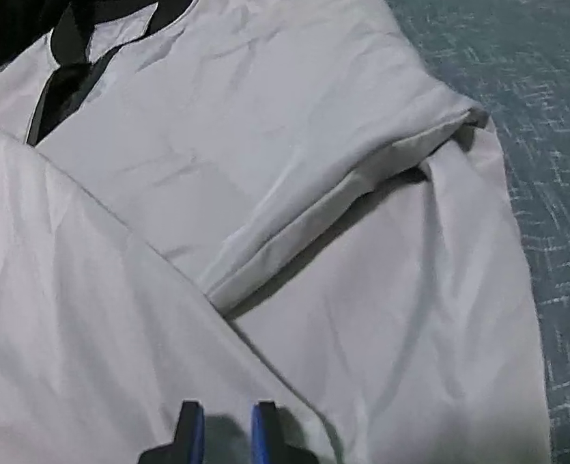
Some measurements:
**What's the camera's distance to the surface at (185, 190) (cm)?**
Estimated at 16.6 cm.

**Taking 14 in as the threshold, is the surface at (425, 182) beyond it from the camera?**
No

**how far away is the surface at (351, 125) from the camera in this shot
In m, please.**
It's about 0.164 m away.

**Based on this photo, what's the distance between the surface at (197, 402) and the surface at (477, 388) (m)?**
I'd say 0.083 m.

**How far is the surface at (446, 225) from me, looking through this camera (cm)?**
The depth is 13.2 cm.

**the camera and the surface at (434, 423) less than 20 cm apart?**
Yes

